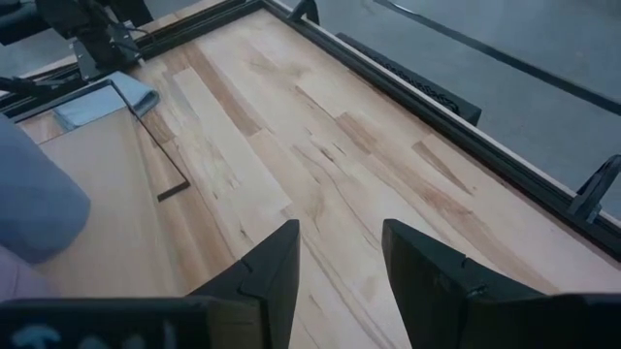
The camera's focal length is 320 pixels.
Aligning the TCP with the black frame rail at pixel column 600, row 231 requires a shift to the right.
The gripper's vertical error to the black frame rail at pixel column 600, row 231, expressed in its own frame, is 10.9cm down.
The gripper's remaining advance to be level with the black frame rail at pixel column 600, row 231 is 18.3cm.
